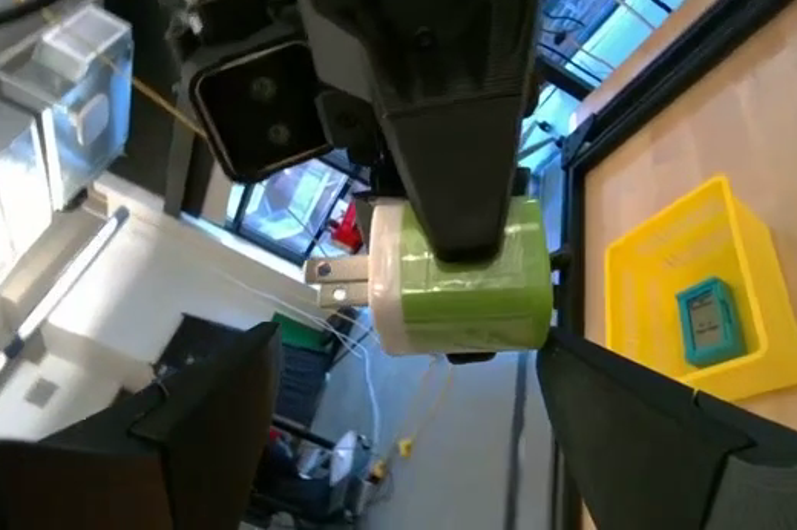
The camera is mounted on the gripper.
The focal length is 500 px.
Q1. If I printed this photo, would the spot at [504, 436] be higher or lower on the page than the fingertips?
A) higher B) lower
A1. B) lower

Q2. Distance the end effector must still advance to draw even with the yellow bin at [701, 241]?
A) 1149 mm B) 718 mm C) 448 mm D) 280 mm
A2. D) 280 mm

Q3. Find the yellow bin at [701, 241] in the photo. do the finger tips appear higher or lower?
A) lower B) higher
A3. A) lower

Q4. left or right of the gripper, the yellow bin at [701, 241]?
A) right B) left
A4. A) right

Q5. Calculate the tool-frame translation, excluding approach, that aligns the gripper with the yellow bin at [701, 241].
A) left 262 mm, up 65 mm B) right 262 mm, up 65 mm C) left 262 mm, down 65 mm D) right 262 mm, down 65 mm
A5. D) right 262 mm, down 65 mm

